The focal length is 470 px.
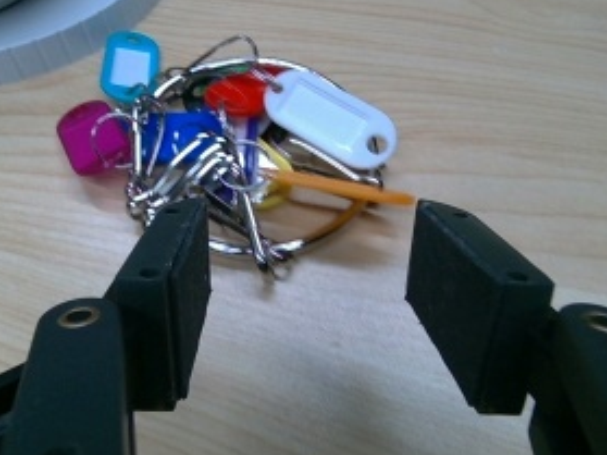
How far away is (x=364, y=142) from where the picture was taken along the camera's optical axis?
0.159m

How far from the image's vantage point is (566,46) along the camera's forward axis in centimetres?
21.4

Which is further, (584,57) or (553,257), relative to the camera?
(584,57)

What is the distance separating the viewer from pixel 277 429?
124mm

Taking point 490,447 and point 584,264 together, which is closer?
point 490,447

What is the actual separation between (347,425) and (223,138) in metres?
0.092

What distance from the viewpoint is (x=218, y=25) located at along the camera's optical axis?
0.213 metres

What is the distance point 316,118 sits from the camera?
0.527ft

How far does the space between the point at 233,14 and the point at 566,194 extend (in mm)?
160

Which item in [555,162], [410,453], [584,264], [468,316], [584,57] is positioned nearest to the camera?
[468,316]

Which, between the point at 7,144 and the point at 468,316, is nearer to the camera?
the point at 468,316

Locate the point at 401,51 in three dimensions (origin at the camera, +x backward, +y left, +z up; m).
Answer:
(-0.207, -0.042, 0.077)

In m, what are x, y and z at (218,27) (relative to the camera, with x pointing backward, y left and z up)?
(-0.213, 0.039, 0.092)

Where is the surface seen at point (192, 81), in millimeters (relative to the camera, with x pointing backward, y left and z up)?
(-181, 43, 57)

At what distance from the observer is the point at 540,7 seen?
8.98 inches

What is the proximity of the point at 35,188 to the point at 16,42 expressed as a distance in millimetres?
66

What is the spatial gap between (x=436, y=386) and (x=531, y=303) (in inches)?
2.74

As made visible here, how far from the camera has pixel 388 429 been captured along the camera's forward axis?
0.415 feet

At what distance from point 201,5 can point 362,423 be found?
0.195m

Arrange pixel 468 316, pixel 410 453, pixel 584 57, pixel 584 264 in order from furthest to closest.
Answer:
1. pixel 584 57
2. pixel 584 264
3. pixel 410 453
4. pixel 468 316

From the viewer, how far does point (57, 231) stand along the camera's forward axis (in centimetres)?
15.2

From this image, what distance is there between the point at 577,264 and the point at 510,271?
9.9cm

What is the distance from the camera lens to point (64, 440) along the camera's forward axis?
0.045m
